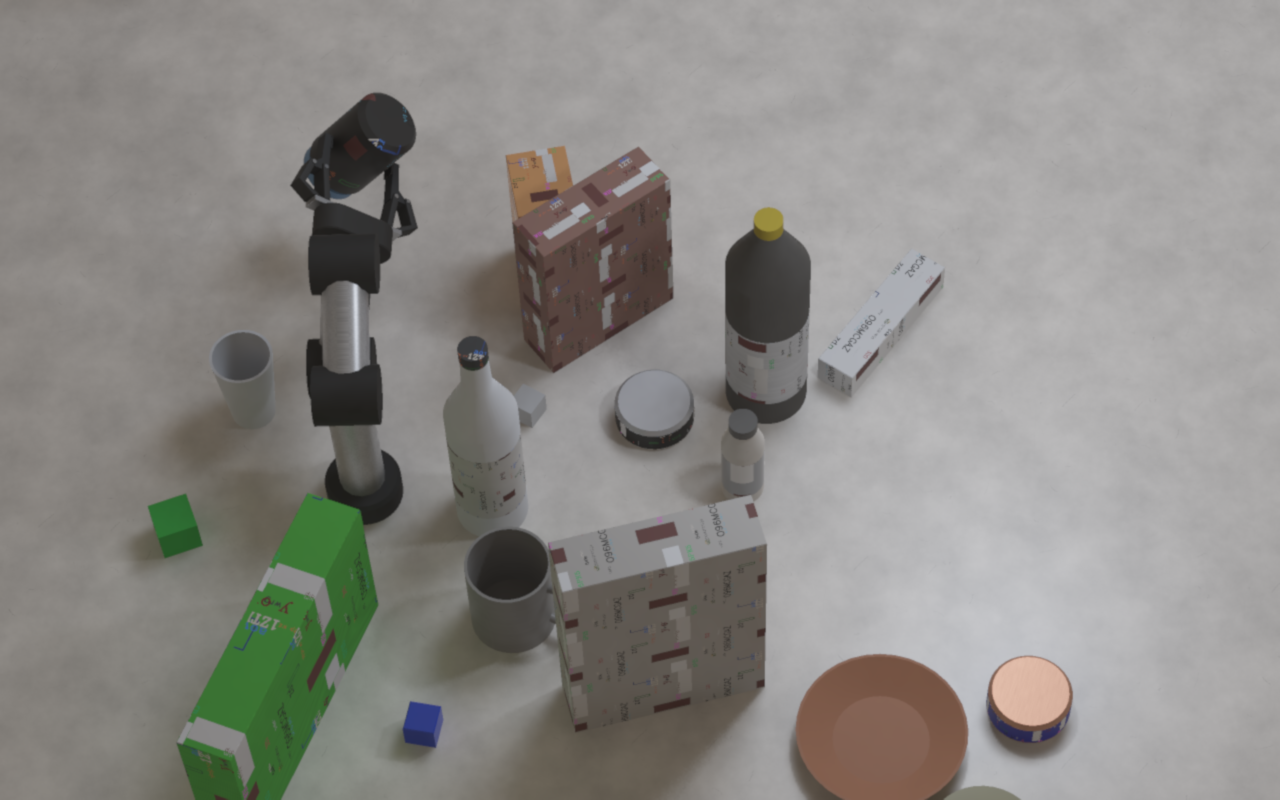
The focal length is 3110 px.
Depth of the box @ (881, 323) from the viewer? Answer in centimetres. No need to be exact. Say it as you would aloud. three hundred thirty-six centimetres
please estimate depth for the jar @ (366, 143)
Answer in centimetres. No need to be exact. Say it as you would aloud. three hundred twenty-eight centimetres
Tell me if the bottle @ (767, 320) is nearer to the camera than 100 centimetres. no
